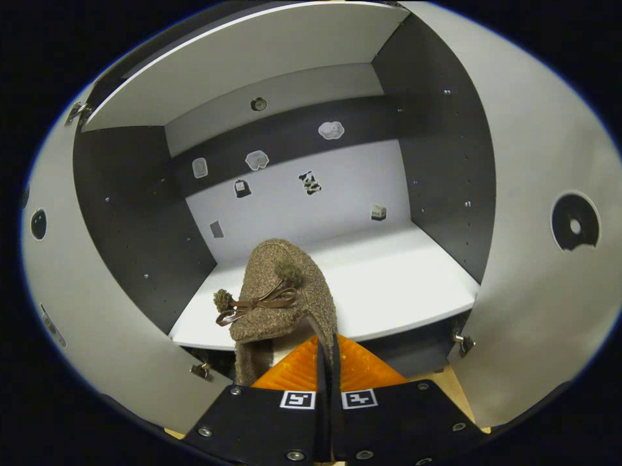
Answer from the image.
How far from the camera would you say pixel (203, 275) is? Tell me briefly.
The distance from the camera to pixel (203, 275) is 0.439 meters.
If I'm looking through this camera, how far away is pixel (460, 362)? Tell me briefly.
In this image, the depth of pixel (460, 362) is roughly 0.209 meters.
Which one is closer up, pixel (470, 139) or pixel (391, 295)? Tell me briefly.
Between pixel (470, 139) and pixel (391, 295), the one that comes first in depth is pixel (470, 139).
